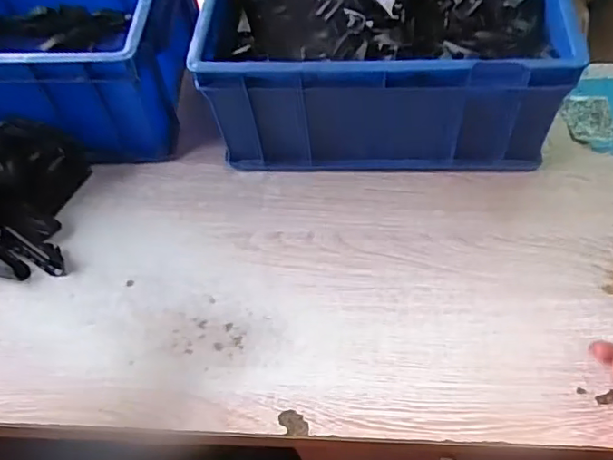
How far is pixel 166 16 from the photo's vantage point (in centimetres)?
60.9

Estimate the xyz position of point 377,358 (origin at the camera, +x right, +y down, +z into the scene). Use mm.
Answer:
(62, 113, 442)

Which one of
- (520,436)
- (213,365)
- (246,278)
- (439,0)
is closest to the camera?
(520,436)

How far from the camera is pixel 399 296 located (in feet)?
1.571

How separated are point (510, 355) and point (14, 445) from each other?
117.3cm

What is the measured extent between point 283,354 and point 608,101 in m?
0.462

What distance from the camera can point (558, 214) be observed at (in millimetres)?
519

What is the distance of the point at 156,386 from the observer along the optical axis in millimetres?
451

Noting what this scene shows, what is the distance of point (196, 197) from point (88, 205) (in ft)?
0.351

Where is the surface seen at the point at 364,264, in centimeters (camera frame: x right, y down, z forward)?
(5.6, 3.6, 50.0)

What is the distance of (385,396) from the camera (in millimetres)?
419

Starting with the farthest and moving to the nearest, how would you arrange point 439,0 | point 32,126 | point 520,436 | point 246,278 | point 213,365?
1. point 439,0
2. point 32,126
3. point 246,278
4. point 213,365
5. point 520,436

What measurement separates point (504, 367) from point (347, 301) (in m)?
0.148

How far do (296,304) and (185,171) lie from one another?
0.212 m

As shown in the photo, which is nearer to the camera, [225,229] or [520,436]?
[520,436]

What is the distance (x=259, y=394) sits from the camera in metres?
0.431

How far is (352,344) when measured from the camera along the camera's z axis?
45.1 cm

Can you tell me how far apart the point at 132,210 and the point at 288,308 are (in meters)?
0.201

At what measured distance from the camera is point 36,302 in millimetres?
511

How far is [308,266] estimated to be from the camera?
500mm

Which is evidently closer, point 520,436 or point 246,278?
point 520,436

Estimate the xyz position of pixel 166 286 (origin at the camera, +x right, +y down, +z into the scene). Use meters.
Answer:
(-0.130, 0.057, 0.512)
